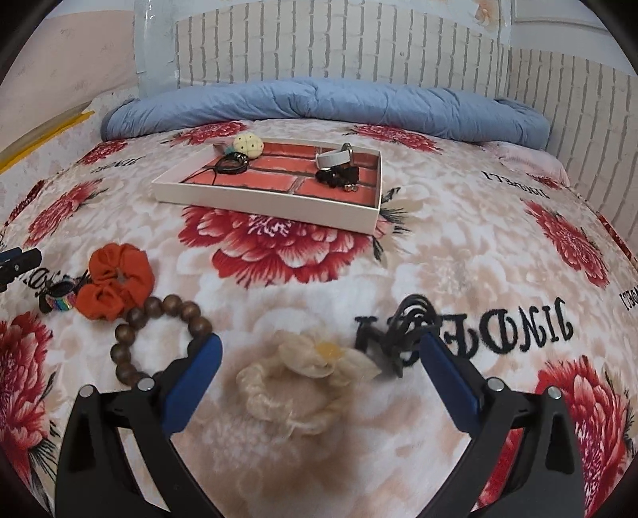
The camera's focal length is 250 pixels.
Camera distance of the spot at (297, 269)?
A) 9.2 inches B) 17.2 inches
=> A)
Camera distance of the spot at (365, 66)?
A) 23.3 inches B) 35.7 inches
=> B)
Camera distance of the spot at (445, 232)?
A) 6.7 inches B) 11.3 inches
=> B)
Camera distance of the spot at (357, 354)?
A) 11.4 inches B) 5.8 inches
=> B)
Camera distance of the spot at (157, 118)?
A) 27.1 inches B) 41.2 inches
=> A)
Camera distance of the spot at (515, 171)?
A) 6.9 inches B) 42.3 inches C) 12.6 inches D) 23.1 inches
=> D)
